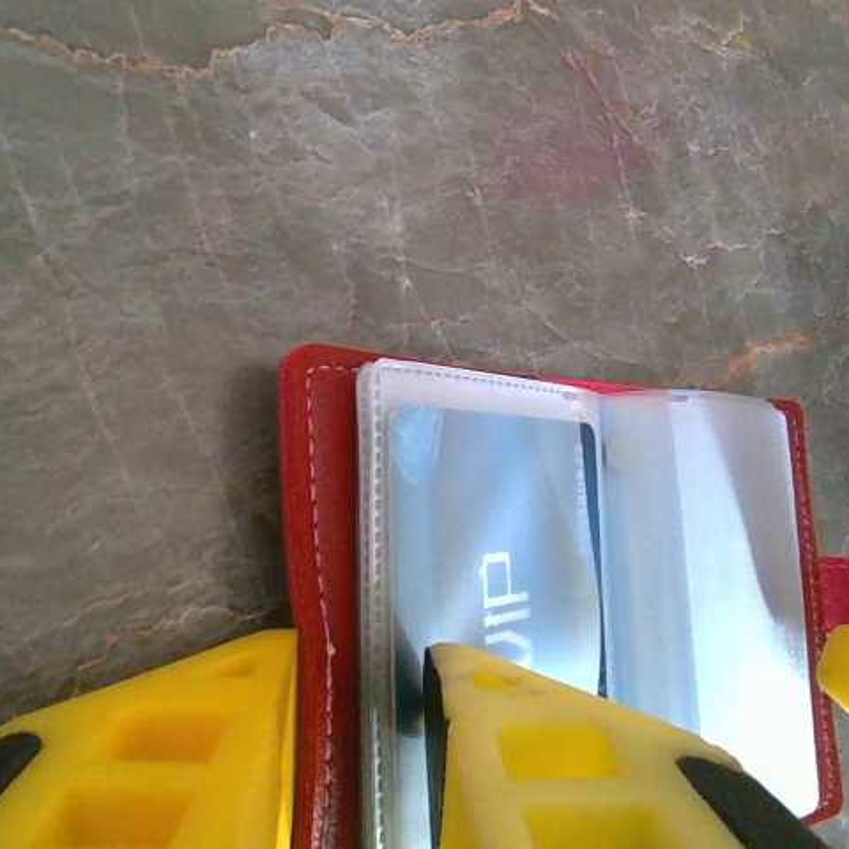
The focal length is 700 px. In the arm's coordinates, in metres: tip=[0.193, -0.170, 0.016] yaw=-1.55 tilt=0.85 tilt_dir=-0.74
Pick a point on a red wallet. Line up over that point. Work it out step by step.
Red wallet: at (846, 591)
Going straight down, the gripper lands at: (361, 683)
Offset right in the image: about 0.143 m
Offset up in the image: about 0.002 m
Image right, in the arm's axes = (cos(yaw), sin(yaw)) = (cos(-1.55), sin(-1.55)) = (0.021, -1.000)
Image up, in the arm's axes = (-sin(yaw), cos(yaw)) = (1.000, 0.021)
Move = offset right * image right + offset up * image up = 0.143 * (0.021, -1.000) + 0.002 * (1.000, 0.021) = (0.005, -0.143) m
Target = tip + move = (0.193, -0.170) + (0.005, -0.143) = (0.198, -0.313) m
Distance to move = sqrt(0.005^2 + (-0.143)^2) = 0.143 m
Lined up before moving (within 0.02 m)? 0.143 >= 0.02, so no
